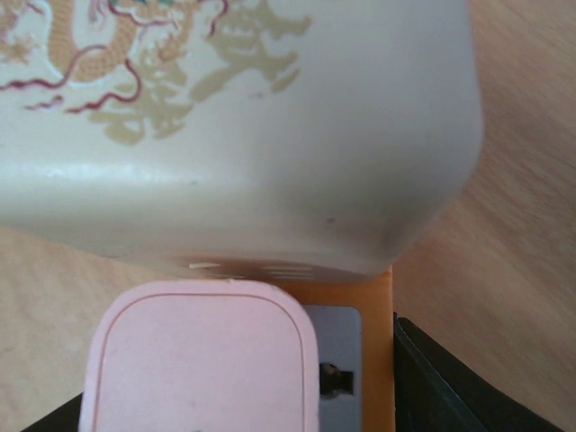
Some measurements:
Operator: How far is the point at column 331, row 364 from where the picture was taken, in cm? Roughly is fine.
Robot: 7 cm
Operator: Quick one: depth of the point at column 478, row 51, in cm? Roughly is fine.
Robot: 14 cm
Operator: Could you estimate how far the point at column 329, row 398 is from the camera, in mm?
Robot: 73 mm
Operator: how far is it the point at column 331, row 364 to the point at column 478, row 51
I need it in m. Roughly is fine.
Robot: 0.13 m
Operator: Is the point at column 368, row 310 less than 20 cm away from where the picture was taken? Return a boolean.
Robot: true
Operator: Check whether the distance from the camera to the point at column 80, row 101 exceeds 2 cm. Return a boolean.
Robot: true
